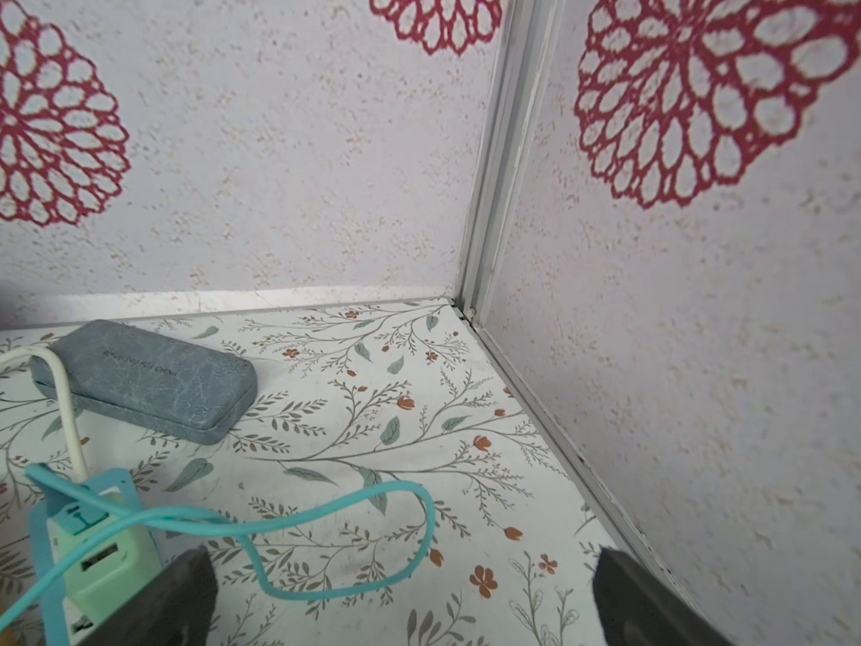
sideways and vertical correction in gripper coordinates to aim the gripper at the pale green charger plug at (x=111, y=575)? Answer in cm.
Shift 11.9cm left and 5.9cm down.

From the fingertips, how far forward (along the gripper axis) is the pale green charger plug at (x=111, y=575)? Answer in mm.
41mm.

